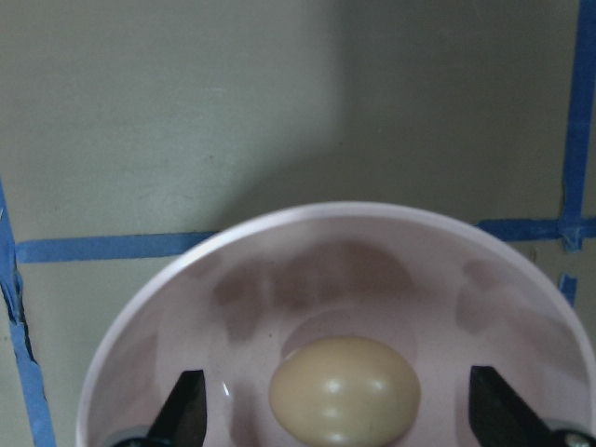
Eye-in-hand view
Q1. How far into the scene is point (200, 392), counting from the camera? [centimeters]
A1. 14.0 centimeters

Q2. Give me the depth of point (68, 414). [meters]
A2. 0.196 meters

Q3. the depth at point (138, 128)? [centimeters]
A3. 16.7 centimeters

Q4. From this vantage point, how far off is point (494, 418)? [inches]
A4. 5.0 inches

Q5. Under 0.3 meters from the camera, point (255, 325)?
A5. yes

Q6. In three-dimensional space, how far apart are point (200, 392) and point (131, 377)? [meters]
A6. 0.022 meters

